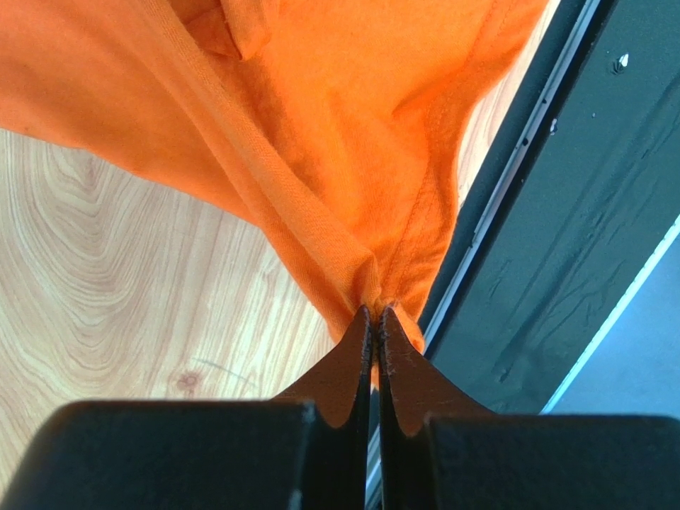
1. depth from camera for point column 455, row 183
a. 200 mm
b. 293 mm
a
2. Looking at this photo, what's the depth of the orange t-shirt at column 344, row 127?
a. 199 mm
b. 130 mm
a
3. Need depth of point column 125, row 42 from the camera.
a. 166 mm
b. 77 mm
a
